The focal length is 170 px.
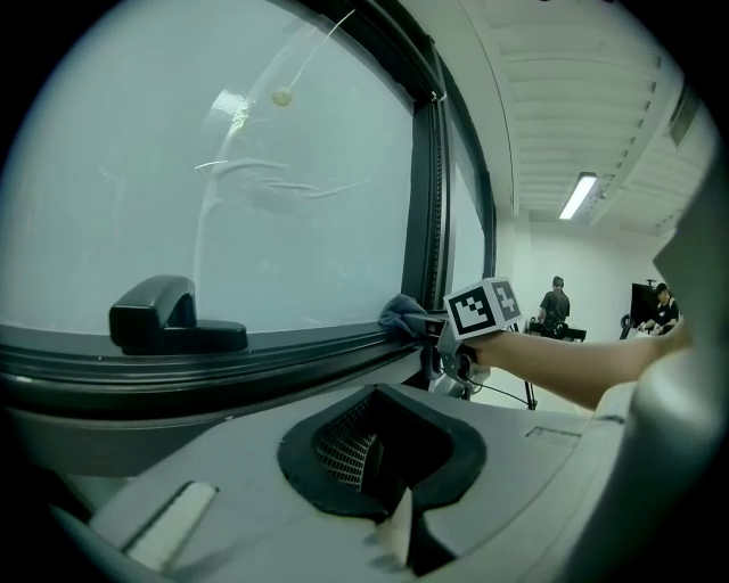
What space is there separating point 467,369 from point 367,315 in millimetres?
198

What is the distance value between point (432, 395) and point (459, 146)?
147.2 centimetres

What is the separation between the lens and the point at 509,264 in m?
2.035

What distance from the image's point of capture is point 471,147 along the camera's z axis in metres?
1.190

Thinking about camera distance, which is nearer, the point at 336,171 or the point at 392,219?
the point at 336,171

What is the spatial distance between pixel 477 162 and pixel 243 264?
7.353 ft

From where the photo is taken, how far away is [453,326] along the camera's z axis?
0.213 meters

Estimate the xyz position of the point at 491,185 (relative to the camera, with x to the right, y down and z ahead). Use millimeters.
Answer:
(1549, -1321, 1645)

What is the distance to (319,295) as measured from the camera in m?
0.251

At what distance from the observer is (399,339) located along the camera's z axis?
0.955 ft

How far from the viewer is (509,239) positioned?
6.694ft

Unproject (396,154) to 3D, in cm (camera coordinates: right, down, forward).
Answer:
(7.5, -33.6, 35.1)

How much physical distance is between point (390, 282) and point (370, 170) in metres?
0.239

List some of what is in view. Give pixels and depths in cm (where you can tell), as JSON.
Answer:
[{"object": "black handle", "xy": [171, 320]}, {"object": "cloth", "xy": [402, 313], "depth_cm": 33.7}]

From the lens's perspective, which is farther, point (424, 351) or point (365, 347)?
point (424, 351)

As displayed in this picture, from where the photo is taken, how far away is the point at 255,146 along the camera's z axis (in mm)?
151

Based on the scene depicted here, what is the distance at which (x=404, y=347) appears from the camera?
29.0cm

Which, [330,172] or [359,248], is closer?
[330,172]
